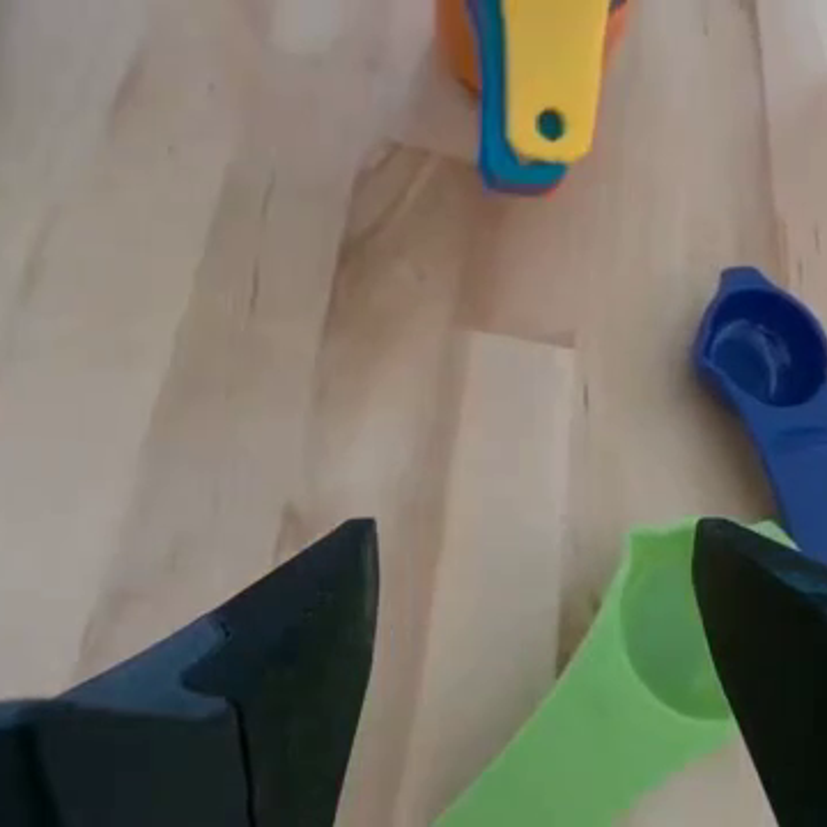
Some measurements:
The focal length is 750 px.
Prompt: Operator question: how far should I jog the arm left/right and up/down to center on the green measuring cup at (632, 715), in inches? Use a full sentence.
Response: The gripper is lined up with the green measuring cup at (632, 715) once it moves 1.3 inches right and 3.9 inches down.

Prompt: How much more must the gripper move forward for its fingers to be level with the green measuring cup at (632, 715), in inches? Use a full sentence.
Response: Measured along the approach axis, the fingertips are short of the green measuring cup at (632, 715) by 2.9 inches.

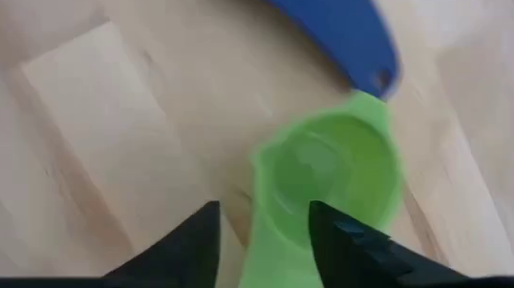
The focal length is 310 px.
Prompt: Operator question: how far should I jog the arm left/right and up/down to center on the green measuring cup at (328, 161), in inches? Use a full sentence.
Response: The gripper is lined up with the green measuring cup at (328, 161) once it moves 1.2 inches right and 0.2 inches up.

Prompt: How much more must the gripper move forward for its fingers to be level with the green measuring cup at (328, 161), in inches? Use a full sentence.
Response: Measured along the approach axis, the fingertips are short of the green measuring cup at (328, 161) by 1.5 inches.

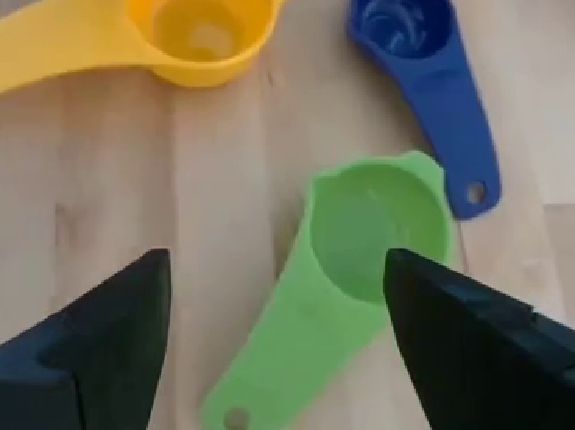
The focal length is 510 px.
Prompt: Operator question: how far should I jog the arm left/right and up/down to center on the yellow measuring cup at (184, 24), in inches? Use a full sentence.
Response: The gripper is lined up with the yellow measuring cup at (184, 24) once it moves 1.5 inches left and 1.6 inches up.

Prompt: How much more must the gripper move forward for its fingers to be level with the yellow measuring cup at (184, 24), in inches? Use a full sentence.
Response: Measured along the approach axis, the fingertips are short of the yellow measuring cup at (184, 24) by 6.3 inches.

